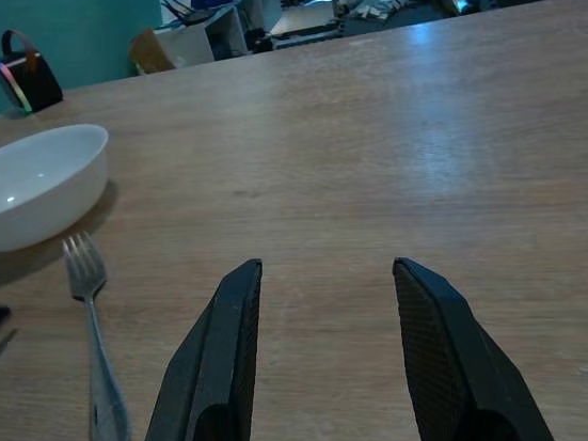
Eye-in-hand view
What's the z-distance of pixel 447,258 from the camera? No need to be exact.
220 mm or so.
Nearer to camera: pixel 572,406, or pixel 339,79?
Pixel 572,406 is in front.
camera to pixel 35,170 distance pls
No need to be exact.
361 mm from the camera.
